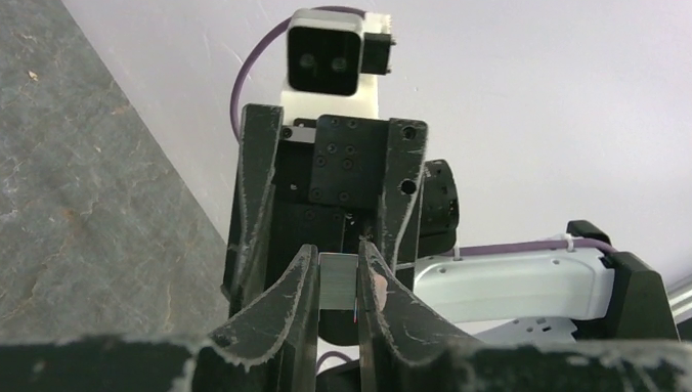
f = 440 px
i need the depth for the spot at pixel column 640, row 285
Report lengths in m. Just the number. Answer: 0.337
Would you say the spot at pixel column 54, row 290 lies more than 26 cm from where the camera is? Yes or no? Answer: Yes.
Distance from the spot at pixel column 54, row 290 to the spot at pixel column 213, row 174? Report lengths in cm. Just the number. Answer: 36.9
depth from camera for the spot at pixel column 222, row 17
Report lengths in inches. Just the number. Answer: 25.8
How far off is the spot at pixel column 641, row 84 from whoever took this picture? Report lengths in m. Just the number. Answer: 0.639
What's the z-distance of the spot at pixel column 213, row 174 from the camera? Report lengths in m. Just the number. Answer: 0.698
